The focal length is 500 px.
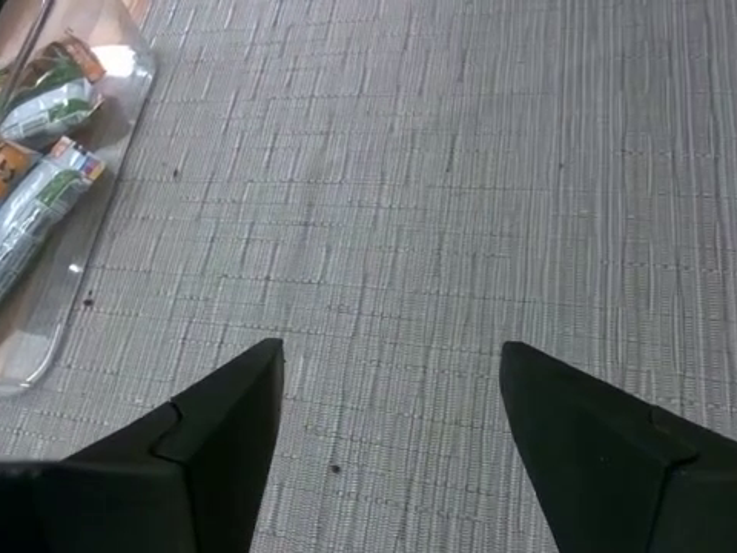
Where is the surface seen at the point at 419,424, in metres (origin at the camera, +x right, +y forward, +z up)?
(0.021, 0.206, -0.061)

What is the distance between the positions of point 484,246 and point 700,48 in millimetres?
146

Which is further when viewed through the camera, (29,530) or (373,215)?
(373,215)

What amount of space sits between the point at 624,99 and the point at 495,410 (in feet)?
0.532

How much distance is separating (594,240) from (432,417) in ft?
0.343

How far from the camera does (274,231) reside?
25.4cm

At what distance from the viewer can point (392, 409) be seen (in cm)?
21.1

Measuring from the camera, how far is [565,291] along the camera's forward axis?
214mm

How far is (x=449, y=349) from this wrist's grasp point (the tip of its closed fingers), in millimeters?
109

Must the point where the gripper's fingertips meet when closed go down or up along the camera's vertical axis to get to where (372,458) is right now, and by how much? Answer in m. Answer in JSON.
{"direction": "down", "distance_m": 0.055}

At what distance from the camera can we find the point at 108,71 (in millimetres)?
323

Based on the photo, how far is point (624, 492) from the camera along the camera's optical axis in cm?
6.7

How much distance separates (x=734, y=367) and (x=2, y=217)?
353 mm

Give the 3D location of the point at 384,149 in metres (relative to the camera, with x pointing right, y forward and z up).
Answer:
(0.008, 0.258, 0.065)

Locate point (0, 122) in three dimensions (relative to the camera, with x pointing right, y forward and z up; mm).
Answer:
(-219, 288, 92)

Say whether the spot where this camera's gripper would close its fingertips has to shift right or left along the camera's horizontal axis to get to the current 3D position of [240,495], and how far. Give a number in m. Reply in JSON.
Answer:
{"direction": "left", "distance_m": 0.027}

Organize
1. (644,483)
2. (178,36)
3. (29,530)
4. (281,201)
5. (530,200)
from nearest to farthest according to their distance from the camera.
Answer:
(29,530) → (644,483) → (530,200) → (281,201) → (178,36)

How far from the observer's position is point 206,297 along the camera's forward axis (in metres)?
0.248

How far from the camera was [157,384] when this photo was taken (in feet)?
0.773

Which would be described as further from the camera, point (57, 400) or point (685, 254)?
point (57, 400)

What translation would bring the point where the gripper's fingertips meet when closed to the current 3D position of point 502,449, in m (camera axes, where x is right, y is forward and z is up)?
(0.046, 0.087, -0.048)

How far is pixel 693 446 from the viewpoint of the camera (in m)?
0.064

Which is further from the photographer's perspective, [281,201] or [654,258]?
[281,201]

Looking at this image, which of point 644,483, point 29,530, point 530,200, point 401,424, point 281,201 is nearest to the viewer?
point 29,530

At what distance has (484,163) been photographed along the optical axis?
24.4 cm

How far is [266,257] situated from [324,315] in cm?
4.5

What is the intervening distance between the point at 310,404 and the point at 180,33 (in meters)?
0.261
